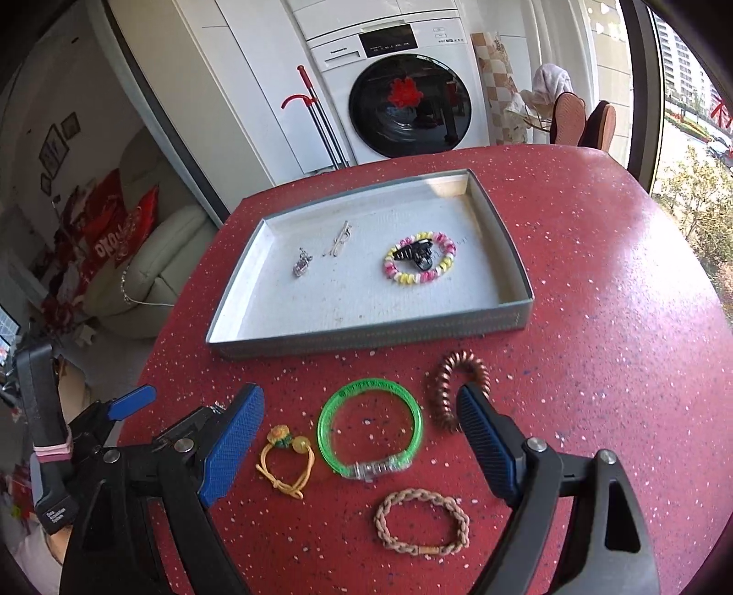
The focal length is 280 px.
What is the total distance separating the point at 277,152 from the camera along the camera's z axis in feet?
3.33

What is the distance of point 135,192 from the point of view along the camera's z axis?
1180 millimetres

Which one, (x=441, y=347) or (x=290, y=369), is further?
(x=290, y=369)

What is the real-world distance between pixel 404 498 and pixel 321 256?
26.4cm

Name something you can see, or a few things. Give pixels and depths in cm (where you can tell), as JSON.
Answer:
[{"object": "copper-coloured spiral hair tie", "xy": [451, 394]}, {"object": "white front-loading washing machine", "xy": [399, 92], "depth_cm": 83.9}, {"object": "translucent green bangle", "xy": [371, 428]}, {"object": "braided tan bracelet", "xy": [422, 522]}, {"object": "shallow grey tray", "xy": [367, 337], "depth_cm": 21.6}]

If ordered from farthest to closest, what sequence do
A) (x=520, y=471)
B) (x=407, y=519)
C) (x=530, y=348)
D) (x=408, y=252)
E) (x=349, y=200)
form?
(x=349, y=200)
(x=408, y=252)
(x=530, y=348)
(x=407, y=519)
(x=520, y=471)

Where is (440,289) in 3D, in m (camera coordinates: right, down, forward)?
(0.073, -0.020, 0.242)

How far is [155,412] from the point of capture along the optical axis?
0.902 ft

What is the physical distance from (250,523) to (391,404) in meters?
0.15

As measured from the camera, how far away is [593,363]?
0.16m

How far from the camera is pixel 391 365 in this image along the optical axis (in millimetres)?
219

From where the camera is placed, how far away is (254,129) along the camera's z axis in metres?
0.84

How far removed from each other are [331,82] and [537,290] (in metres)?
1.12

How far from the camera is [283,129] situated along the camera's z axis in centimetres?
104.1

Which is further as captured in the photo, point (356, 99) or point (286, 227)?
point (356, 99)

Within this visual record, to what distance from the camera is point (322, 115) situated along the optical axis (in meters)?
0.81

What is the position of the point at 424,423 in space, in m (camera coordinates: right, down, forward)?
(0.046, 0.077, 0.183)

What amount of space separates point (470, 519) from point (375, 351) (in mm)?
151
